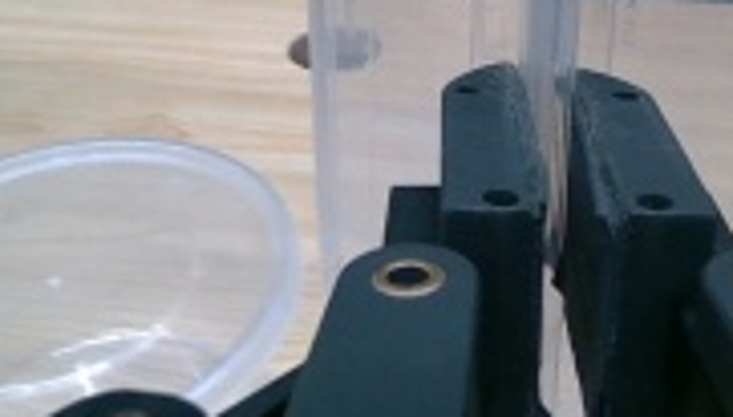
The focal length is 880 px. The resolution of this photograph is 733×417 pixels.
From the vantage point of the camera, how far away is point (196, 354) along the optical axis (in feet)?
0.970

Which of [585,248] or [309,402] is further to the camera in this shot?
[585,248]

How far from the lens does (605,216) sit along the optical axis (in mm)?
78

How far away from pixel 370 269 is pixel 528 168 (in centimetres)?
2.0

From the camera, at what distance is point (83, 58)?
0.460 m

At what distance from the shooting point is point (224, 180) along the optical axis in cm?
25.9

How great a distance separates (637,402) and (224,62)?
1.285ft

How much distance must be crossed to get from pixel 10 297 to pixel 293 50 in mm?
211

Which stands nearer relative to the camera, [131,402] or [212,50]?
[131,402]

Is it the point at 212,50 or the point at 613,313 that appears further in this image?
the point at 212,50

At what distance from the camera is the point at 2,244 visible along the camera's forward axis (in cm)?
28.1

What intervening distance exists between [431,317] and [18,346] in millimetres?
258

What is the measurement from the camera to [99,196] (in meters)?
0.281

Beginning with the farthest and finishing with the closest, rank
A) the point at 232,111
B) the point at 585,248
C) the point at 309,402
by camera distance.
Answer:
1. the point at 232,111
2. the point at 585,248
3. the point at 309,402

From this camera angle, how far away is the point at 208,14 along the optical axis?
1.626 ft

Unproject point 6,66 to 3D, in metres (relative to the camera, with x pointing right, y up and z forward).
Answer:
(-0.179, 0.072, 0.459)

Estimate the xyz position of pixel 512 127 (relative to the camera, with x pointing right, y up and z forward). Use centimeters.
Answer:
(1.6, 0.9, 9.2)

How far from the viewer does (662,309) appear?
77 millimetres

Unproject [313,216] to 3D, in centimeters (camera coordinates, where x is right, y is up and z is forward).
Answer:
(-1.9, -0.2, 34.8)

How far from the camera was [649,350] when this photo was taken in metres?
0.079

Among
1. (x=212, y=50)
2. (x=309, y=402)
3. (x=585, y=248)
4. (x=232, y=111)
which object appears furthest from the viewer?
(x=212, y=50)

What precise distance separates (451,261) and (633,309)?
1.7 cm
